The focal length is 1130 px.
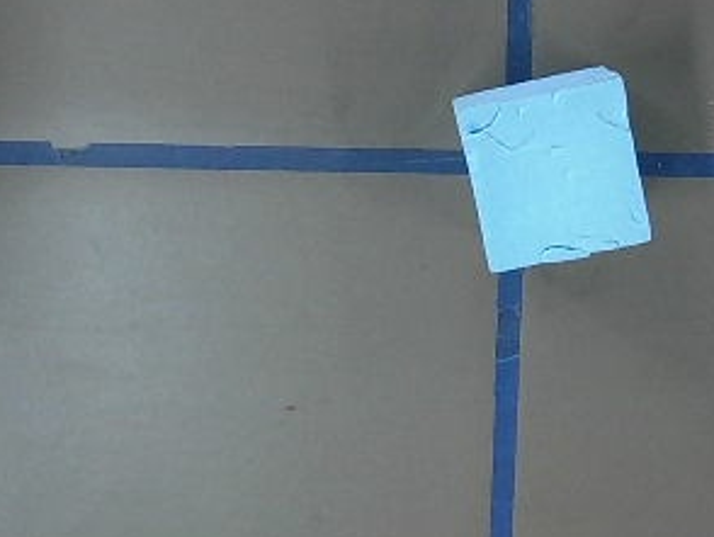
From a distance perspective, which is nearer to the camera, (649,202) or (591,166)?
(591,166)

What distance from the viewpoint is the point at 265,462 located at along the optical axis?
49.9 centimetres

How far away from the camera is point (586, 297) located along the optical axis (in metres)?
0.47

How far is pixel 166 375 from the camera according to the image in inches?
19.39

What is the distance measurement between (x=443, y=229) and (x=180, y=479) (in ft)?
0.53

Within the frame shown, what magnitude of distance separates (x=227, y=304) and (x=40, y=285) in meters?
0.08

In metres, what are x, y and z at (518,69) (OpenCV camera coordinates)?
(0.064, -0.079, 0.447)

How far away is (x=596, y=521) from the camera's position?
1.616 feet

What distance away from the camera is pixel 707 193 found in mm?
453

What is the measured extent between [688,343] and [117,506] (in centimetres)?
26.0

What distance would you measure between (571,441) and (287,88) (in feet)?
0.63

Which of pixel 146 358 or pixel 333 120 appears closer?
pixel 333 120

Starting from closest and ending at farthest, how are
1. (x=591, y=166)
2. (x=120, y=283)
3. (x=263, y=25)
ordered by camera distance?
(x=591, y=166) → (x=263, y=25) → (x=120, y=283)

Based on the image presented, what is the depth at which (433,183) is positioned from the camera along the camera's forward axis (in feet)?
1.51

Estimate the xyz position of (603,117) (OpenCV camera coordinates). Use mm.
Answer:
(86, -53, 390)

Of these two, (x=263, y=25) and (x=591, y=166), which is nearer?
(x=591, y=166)

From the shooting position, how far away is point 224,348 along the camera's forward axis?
19.17 inches

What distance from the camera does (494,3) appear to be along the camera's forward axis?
44.1 cm

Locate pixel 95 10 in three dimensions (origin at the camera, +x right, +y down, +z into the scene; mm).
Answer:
(-103, -102, 456)

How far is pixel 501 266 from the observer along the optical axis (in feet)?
1.33

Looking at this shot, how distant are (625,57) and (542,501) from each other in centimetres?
19.4

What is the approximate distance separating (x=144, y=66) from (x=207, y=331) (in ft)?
0.37

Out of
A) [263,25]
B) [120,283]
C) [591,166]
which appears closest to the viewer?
[591,166]
